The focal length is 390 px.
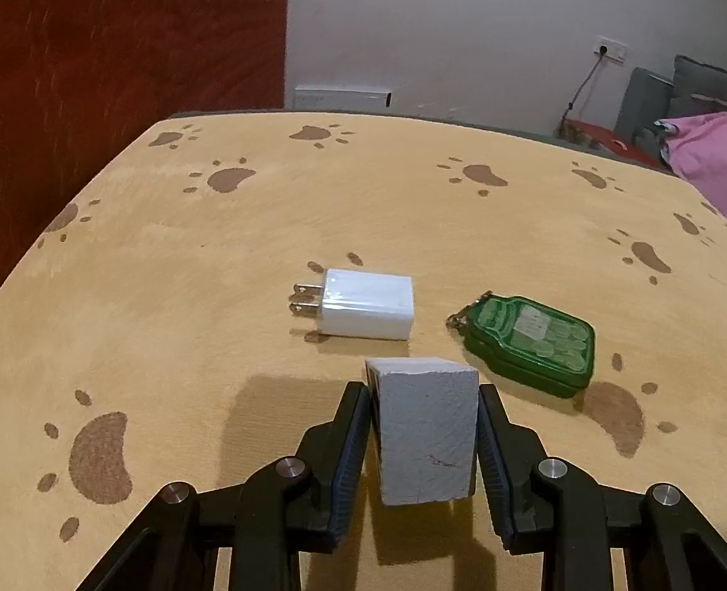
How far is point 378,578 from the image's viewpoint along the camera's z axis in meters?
0.111

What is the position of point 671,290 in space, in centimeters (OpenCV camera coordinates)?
(23.8, -0.4, 23.4)

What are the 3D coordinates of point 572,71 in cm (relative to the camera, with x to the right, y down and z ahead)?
(88.2, -99.7, 132.4)

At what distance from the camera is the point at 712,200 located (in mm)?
930

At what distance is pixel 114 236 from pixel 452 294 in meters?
0.238

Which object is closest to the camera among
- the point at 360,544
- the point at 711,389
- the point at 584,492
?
the point at 584,492

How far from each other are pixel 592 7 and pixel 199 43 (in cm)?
157.8

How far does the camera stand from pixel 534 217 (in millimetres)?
285

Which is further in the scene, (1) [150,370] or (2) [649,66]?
(2) [649,66]

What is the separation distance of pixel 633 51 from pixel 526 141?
1581mm

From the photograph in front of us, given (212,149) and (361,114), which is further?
(361,114)

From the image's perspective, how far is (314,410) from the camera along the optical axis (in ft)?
0.527

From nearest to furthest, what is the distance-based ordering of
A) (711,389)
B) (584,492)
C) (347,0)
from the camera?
(584,492)
(711,389)
(347,0)

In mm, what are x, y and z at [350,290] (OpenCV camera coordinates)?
(-6, -2, 183)

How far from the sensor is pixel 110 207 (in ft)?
0.876

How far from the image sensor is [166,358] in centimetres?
17.3

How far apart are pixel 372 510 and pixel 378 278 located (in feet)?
0.350

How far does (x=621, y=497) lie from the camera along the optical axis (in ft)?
0.205

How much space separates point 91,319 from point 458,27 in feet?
5.306

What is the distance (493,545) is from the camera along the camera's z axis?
118 millimetres

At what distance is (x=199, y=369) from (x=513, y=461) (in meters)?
0.145

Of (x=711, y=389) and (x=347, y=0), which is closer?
(x=711, y=389)

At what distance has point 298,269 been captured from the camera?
224mm
